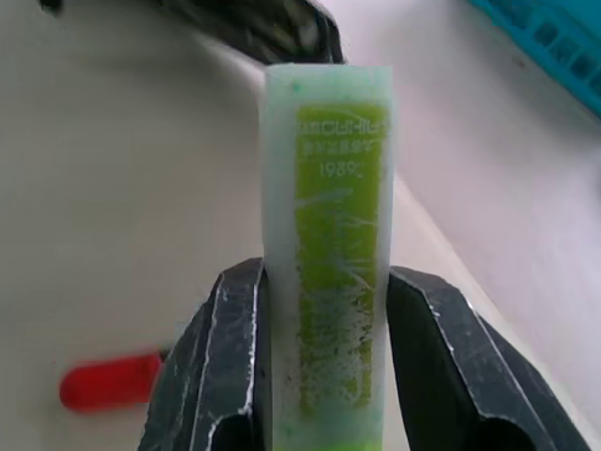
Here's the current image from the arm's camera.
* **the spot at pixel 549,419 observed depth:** 60 millimetres.
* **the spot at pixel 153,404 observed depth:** 61 millimetres.
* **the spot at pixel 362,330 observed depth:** 93 millimetres.
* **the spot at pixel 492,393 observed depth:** 61 millimetres.
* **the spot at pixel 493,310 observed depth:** 231 millimetres.
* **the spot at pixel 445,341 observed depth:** 68 millimetres.
